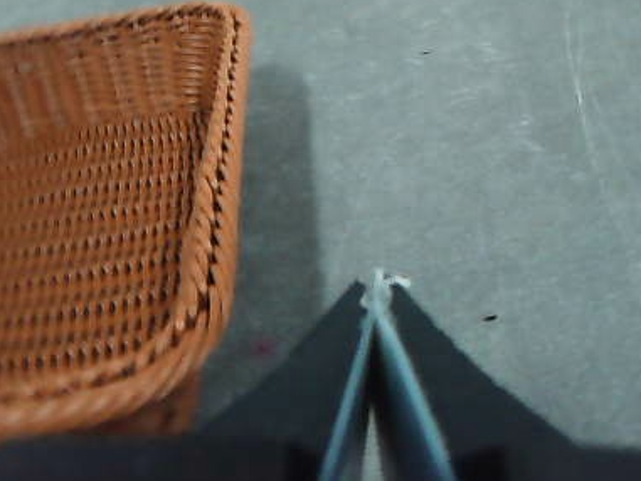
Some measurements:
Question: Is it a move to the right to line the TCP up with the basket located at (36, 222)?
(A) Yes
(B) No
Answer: B

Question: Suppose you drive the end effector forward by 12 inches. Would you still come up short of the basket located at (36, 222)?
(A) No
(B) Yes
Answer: A

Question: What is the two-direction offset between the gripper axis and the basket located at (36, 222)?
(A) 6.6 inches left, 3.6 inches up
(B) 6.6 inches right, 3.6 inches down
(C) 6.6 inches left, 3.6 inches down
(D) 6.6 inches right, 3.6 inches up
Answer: C

